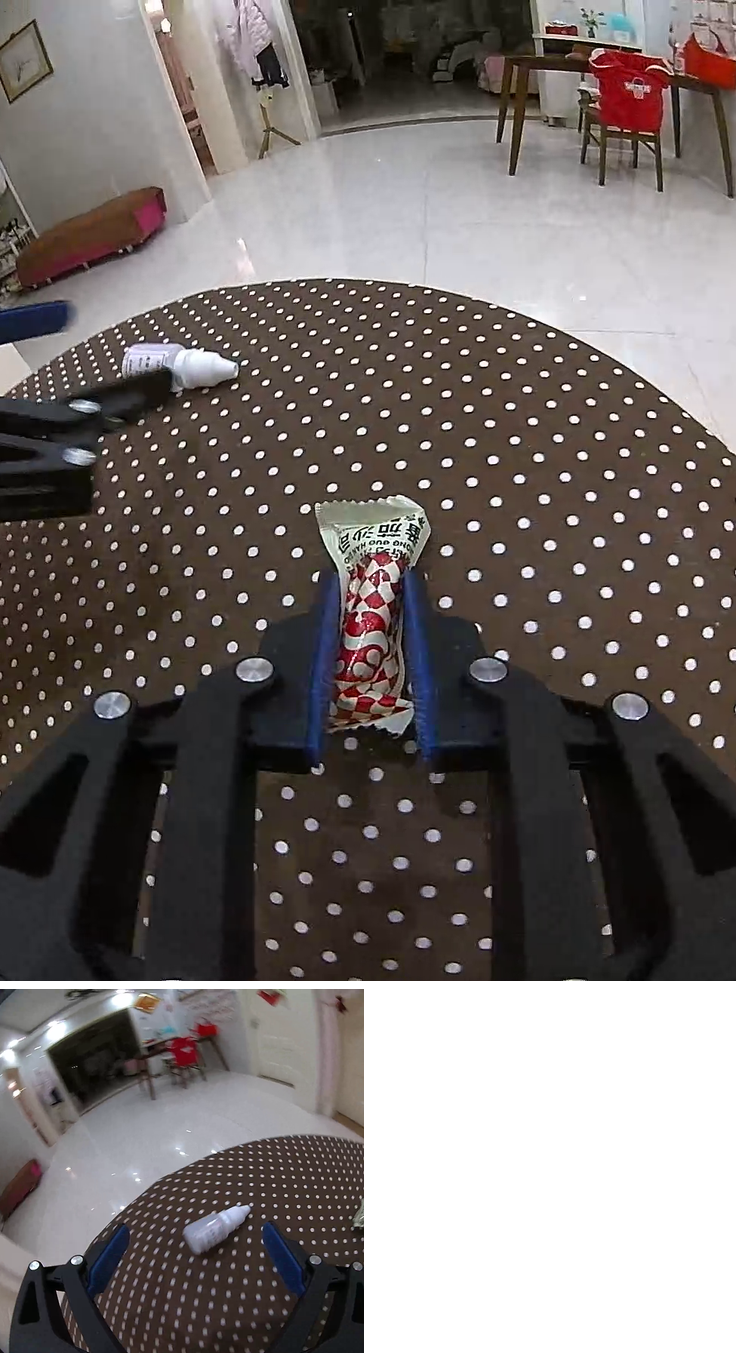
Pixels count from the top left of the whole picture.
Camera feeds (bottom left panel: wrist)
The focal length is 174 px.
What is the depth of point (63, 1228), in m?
1.15
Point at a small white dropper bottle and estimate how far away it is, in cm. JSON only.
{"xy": [216, 1229], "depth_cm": 14.3}
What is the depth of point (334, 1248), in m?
0.11
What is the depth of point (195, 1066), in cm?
231.2
